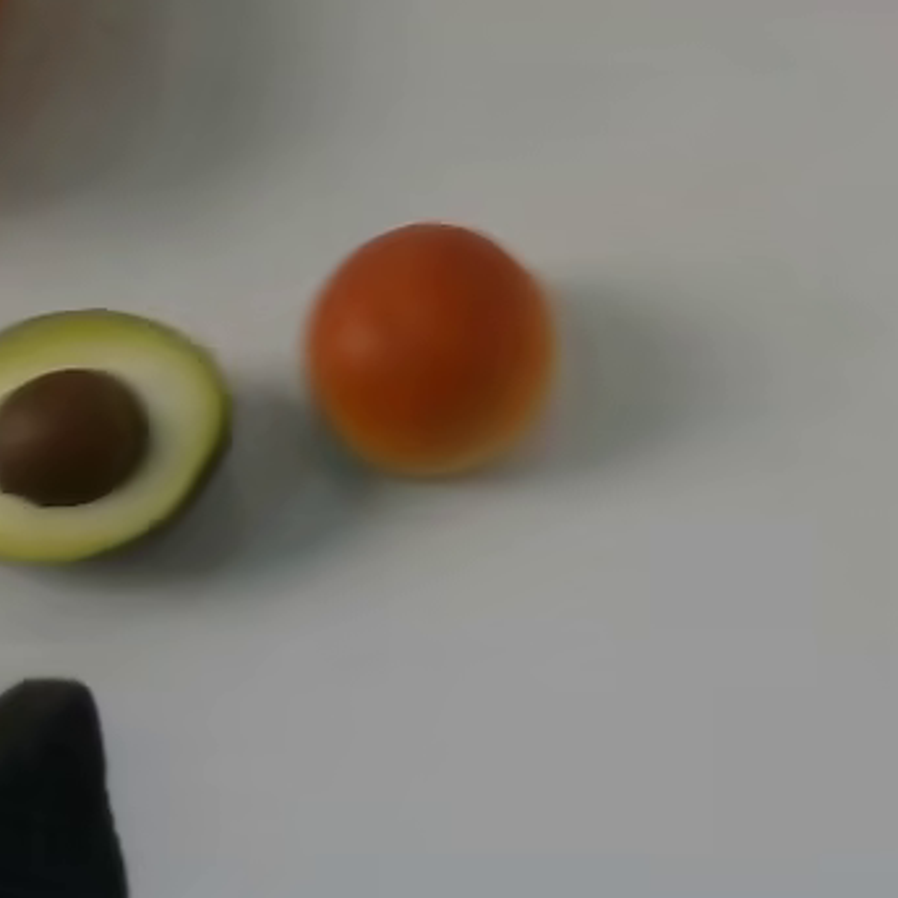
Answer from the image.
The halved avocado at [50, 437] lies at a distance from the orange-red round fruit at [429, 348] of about 9.3 cm.
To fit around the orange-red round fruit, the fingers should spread 6.6 cm.
